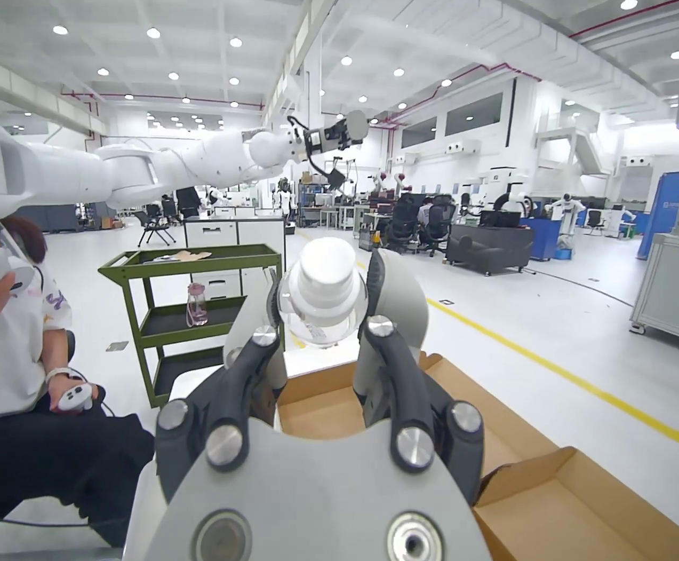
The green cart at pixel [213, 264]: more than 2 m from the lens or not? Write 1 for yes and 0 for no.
0

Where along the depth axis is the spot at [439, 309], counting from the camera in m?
2.30 m

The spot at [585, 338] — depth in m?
1.85 m

